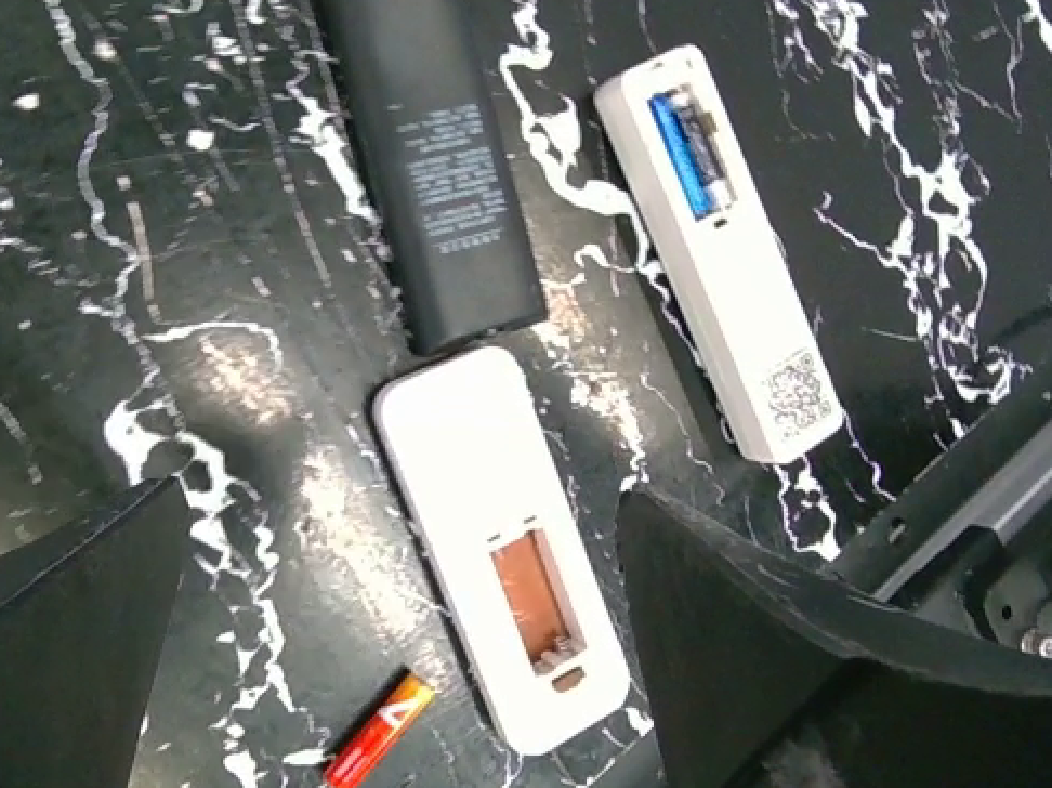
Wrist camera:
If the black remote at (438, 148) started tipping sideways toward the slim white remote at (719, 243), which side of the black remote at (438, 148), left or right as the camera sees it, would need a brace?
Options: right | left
right
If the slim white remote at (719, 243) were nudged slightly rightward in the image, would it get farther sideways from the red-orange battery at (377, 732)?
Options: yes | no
yes
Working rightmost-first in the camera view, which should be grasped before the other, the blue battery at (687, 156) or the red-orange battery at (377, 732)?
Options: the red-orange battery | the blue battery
the blue battery
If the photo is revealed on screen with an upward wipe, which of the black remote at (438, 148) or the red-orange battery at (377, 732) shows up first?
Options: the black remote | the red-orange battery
the red-orange battery
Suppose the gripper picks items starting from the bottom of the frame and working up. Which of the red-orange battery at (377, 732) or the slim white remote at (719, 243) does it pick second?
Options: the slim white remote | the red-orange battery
the slim white remote
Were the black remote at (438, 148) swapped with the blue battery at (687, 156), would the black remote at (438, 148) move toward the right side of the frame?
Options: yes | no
yes
